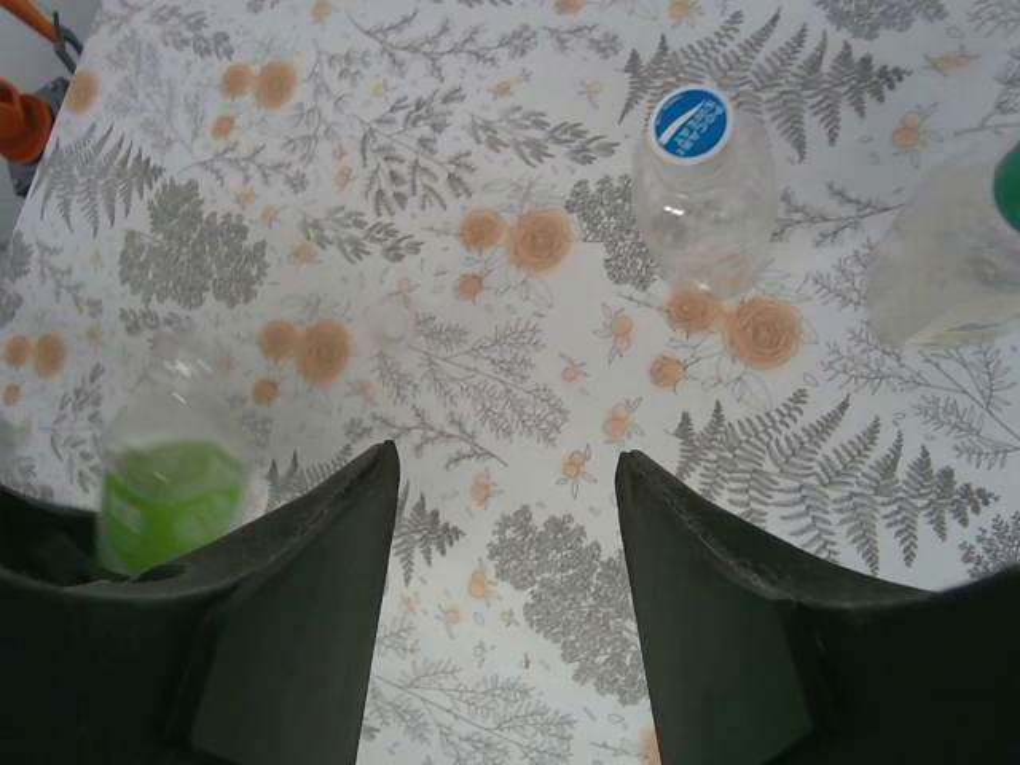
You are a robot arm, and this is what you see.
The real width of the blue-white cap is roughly 2.8 centimetres.
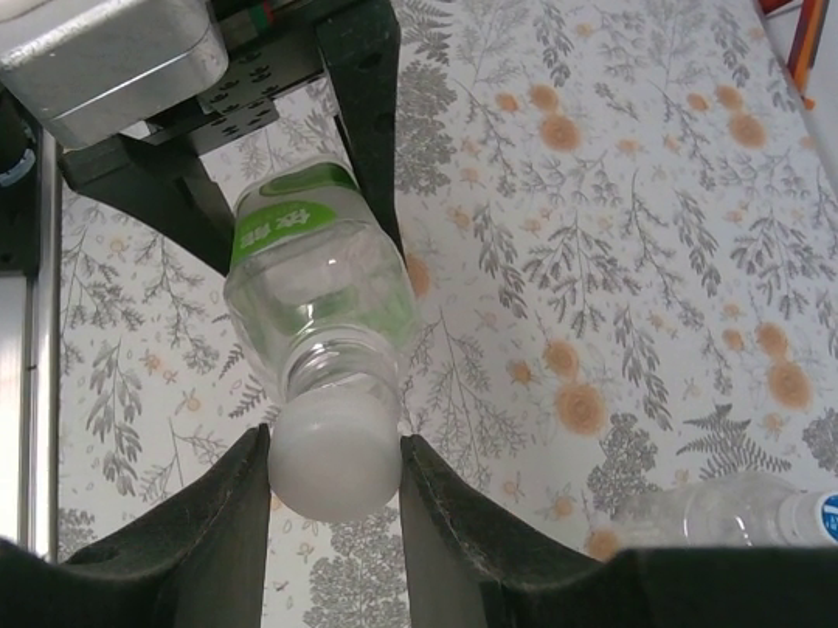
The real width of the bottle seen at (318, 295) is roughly 5.6 centimetres.
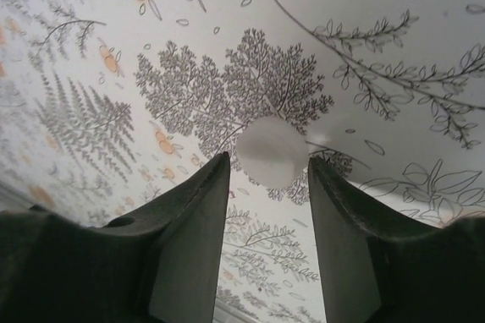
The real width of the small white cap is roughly 3.3 centimetres.
